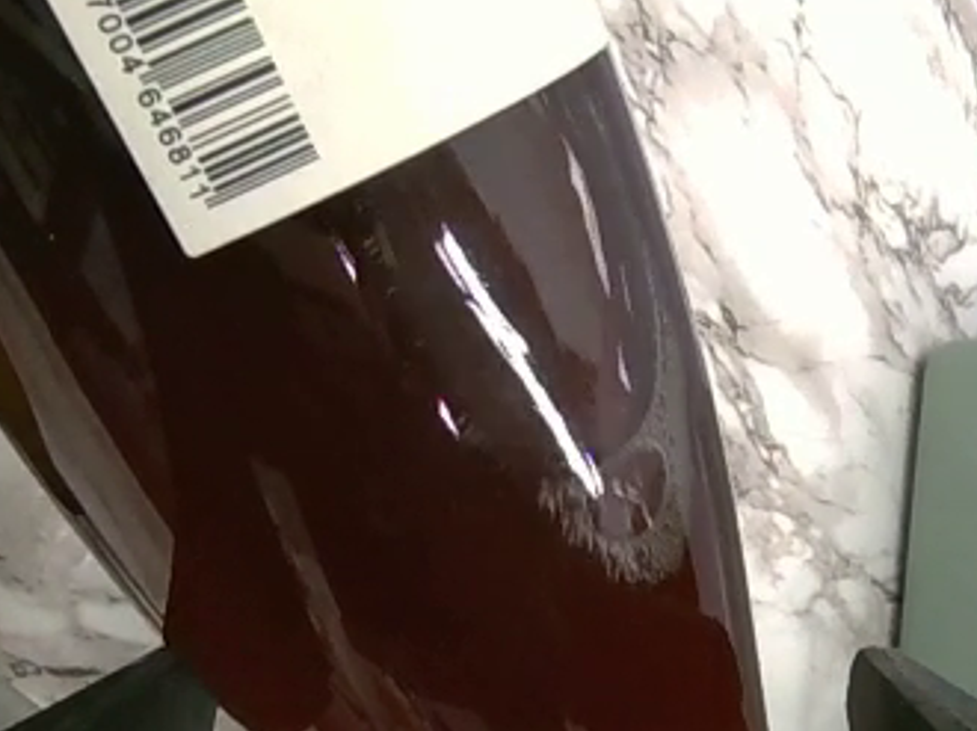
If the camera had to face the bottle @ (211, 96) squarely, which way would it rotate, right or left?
Left.
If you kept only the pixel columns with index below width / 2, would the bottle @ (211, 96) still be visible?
Yes.
